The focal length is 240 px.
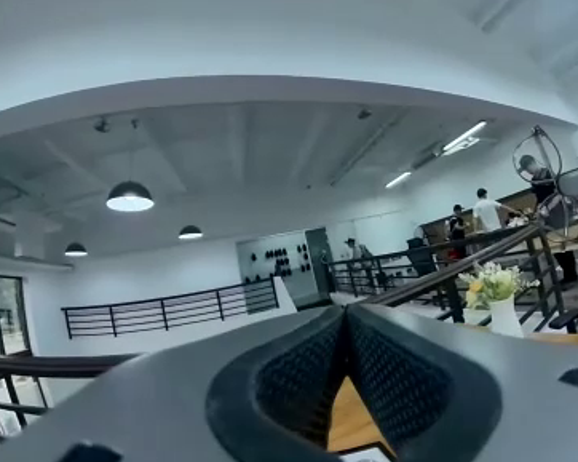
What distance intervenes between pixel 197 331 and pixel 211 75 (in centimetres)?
603.9

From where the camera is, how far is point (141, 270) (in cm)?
583.9

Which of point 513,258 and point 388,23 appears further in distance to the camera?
point 513,258

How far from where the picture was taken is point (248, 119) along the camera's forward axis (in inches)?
142.48

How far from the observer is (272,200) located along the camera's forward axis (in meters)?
6.46

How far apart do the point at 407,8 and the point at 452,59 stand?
74.3 cm

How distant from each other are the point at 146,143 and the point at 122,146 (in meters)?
0.40

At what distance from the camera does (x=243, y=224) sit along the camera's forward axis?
6.26 meters

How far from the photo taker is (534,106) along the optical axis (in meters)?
1.79

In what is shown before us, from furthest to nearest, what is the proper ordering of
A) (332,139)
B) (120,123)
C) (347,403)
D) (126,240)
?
(126,240), (332,139), (120,123), (347,403)

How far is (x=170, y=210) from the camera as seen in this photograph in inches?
232.35

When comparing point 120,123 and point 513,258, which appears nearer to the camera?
point 513,258

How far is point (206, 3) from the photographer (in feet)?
3.90

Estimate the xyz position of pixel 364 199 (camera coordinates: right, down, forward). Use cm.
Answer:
(212.3, -88.0, 651.9)

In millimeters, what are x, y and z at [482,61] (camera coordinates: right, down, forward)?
(2080, -1833, 1693)

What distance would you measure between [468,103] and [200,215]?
5.93 meters

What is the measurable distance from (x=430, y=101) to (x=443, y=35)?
103.2cm

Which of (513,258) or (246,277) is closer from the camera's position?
(513,258)

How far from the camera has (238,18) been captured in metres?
1.20

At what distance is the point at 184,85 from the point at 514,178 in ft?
19.74

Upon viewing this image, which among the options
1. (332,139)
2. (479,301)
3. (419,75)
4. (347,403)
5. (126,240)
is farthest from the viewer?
(126,240)

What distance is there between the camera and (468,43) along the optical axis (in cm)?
170.0

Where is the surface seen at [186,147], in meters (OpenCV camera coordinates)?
(-1.858, -1.402, 4.067)
